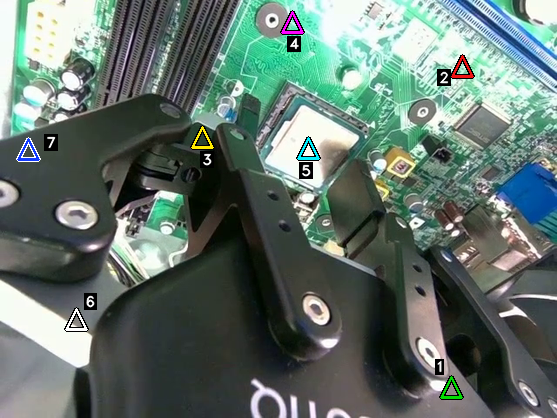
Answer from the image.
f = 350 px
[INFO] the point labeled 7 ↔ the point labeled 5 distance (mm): 107
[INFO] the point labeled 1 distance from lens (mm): 80
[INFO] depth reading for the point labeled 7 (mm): 68
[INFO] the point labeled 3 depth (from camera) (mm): 112
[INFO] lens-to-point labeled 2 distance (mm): 138
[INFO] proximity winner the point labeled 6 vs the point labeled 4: point labeled 6
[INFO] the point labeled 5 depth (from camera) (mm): 153
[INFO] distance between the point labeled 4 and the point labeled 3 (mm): 56
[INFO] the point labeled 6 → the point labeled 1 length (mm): 82
